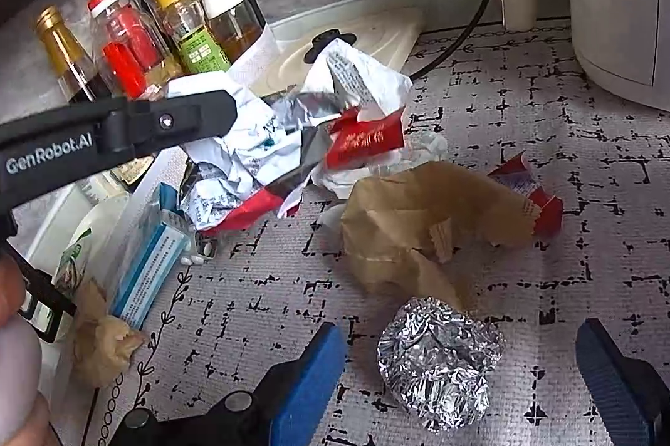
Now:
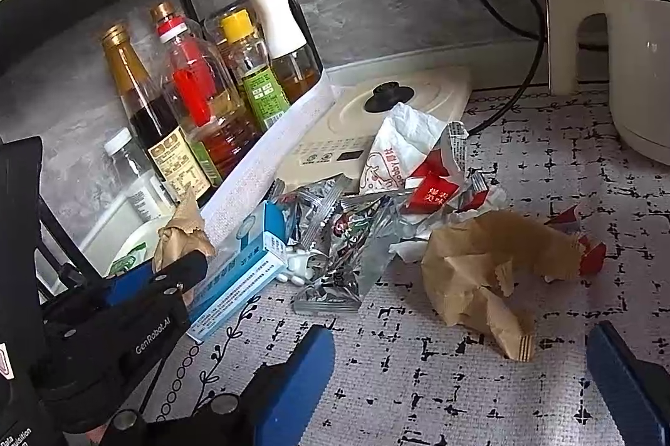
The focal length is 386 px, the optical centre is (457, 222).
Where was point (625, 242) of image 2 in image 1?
[589, 194]
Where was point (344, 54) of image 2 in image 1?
[288, 6]
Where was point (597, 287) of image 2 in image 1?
[555, 250]
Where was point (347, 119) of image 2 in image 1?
[285, 73]
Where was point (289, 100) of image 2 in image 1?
[229, 60]
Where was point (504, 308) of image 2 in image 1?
[440, 277]
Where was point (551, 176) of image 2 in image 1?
[504, 120]
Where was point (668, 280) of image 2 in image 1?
[643, 240]
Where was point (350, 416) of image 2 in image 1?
hidden
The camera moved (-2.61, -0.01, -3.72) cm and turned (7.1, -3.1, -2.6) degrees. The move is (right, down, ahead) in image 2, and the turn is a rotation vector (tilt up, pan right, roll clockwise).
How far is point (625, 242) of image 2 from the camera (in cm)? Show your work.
In image 1: (589, 194)
Lens distortion: too large to triangulate
Depth ≈ 23.0 cm
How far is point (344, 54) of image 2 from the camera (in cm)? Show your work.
In image 1: (288, 6)
Lens distortion: too large to triangulate
Depth ≈ 47.7 cm
